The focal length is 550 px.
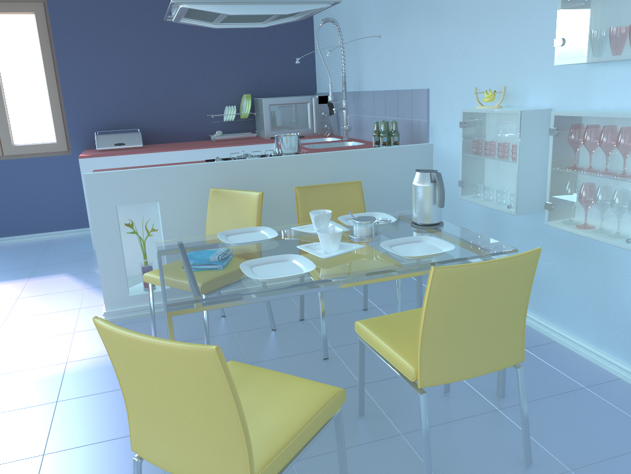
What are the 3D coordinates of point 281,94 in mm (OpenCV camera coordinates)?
(-322, -1337, 5143)

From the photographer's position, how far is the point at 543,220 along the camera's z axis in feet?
8.07

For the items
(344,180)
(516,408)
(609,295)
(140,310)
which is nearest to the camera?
(516,408)

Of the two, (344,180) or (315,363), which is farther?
(344,180)

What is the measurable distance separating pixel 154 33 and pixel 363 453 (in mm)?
4101

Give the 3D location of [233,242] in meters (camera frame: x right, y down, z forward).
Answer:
(-0.31, 0.02, 2.10)

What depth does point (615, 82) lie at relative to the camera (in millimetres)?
2002

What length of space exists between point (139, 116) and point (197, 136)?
0.53 meters

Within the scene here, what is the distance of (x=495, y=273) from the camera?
56.7 inches

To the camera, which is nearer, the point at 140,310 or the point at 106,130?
the point at 140,310

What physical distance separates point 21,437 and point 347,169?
2.05 metres

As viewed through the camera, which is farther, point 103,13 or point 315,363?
point 103,13

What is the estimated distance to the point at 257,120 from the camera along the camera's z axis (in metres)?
5.00

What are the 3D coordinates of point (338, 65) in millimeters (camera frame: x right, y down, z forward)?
(195, -1450, 4618)

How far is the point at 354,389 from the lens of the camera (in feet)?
7.09

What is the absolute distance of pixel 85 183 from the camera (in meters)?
2.75

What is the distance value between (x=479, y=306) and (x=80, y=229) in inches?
167

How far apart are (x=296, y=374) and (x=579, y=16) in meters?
1.73

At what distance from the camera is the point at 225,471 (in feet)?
3.75

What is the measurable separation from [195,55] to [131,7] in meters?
0.62

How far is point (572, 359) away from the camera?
230 cm

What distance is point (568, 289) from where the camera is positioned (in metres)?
2.37

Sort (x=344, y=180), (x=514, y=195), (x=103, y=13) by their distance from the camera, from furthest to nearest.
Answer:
(x=103, y=13), (x=344, y=180), (x=514, y=195)
